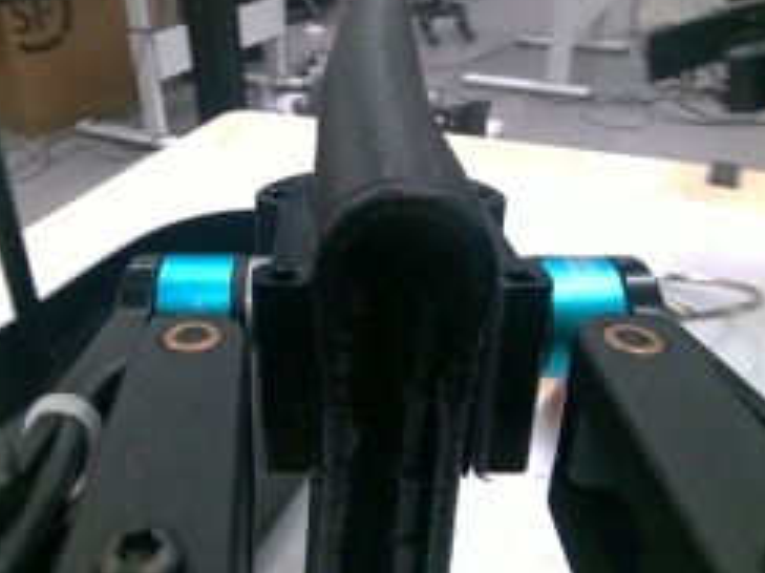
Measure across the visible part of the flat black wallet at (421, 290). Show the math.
True size ≈ 2.0 cm
Edges: (314, 289), (503, 291)
Apparent size = sqrt((503 - 314)^2 + (291 - 289)^2) = 189 px
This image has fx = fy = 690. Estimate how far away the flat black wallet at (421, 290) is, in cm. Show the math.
Distance from the camera = focal length * true size / apparent size = 690 * 2.0 / 189 = 7.3 cm
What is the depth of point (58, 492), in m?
0.061
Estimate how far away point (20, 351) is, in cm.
31.1
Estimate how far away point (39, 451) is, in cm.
6.4
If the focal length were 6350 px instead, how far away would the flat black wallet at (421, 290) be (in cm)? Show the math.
Distance from the camera = focal length * true size / apparent size = 6350 * 2.0 / 189 = 67.2 cm
